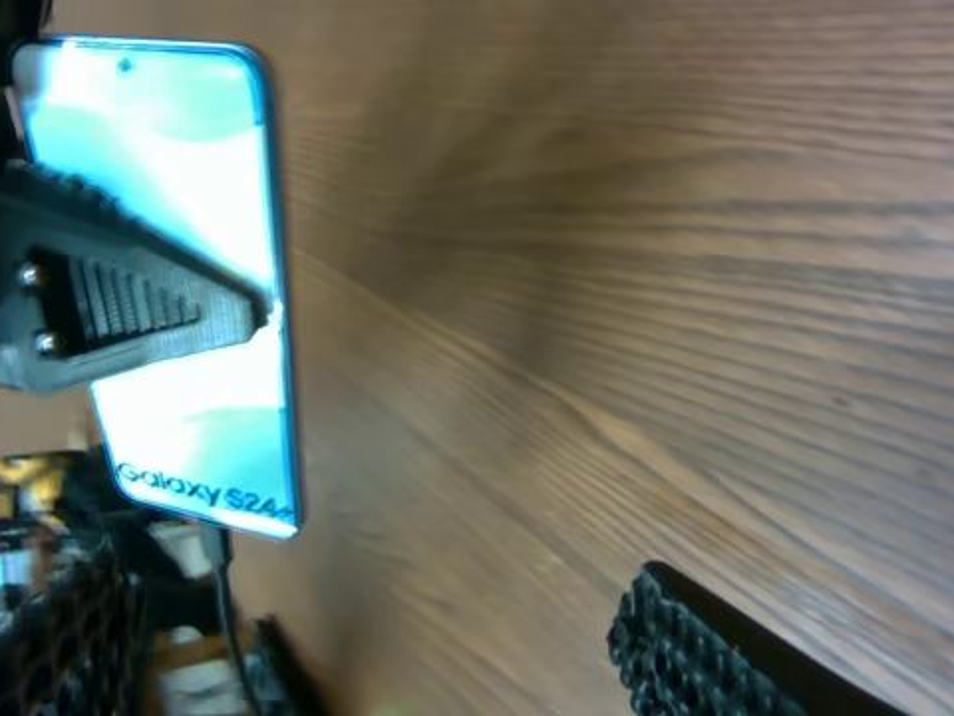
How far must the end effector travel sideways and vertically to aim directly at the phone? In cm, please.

Aligning the claw with the phone in the tool frame takes 6.2 centimeters left and 6.0 centimeters up.

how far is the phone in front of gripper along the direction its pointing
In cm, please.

Ignoring sideways offset, the phone is ahead of the fingertips along the gripper's pointing direction by 9.7 centimeters.

